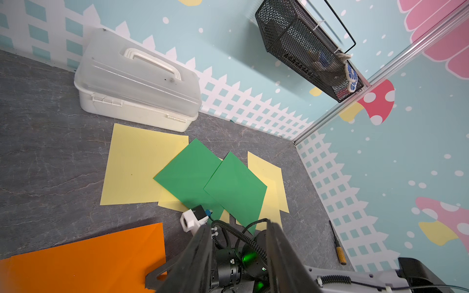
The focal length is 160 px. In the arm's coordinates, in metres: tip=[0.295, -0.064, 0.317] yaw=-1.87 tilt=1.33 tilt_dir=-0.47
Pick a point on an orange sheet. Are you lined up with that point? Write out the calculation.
Orange sheet: at (106, 264)
Going straight down, the gripper lands: below the image
Offset right in the image ~ -0.059 m
Offset up in the image ~ 0.031 m
Image right, in the arm's axes = (cos(yaw), sin(yaw)) = (cos(-1.87), sin(-1.87)) = (-0.295, -0.956)
Image up, in the arm's axes = (-sin(yaw), cos(yaw)) = (0.956, -0.295)
Move = offset right * image right + offset up * image up = -0.059 * (-0.295, -0.956) + 0.031 * (0.956, -0.295) = (0.047, 0.047) m
Target = tip + move = (0.295, -0.064) + (0.047, 0.047) = (0.342, -0.017) m
Distance to move = sqrt(0.047**2 + 0.047**2) = 0.066 m
Lined up (within 0.02 m)? 0.066 >= 0.02, so no
